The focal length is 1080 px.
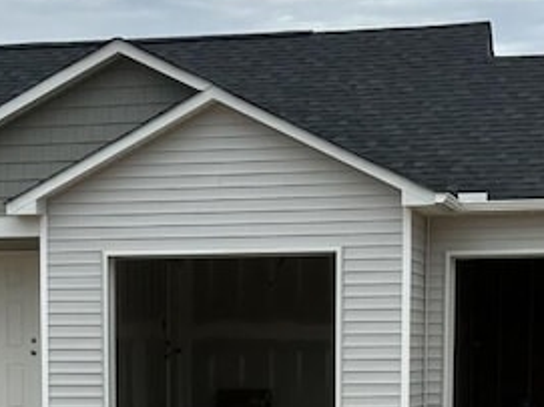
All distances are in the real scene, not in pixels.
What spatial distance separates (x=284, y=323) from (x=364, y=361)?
12.5 ft

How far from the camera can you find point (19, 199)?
992cm

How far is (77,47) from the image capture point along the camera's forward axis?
14.1 meters

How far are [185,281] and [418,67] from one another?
12.7 feet

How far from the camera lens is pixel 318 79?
43.8 ft

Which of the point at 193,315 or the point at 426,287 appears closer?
the point at 426,287

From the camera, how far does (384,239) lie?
9883 millimetres

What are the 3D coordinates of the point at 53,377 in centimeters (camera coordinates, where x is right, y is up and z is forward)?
(-205, -164, 1001)

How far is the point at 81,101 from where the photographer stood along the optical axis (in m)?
10.9

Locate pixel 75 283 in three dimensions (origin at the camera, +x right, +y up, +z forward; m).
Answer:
(-1.85, -0.75, 10.05)

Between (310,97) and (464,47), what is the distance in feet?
7.20

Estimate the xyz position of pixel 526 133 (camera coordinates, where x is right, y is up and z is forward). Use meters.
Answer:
(2.65, 0.73, 11.79)

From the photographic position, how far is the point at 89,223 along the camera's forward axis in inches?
396

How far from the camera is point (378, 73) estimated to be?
1341 centimetres

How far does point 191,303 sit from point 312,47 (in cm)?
363

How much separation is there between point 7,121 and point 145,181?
1.74 meters

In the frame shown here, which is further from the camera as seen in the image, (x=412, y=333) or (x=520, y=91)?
(x=520, y=91)

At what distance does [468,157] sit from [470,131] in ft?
2.15

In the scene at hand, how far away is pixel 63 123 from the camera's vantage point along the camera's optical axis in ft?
35.7

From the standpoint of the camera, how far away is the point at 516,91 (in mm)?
12783

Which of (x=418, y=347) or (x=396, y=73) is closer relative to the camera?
(x=418, y=347)
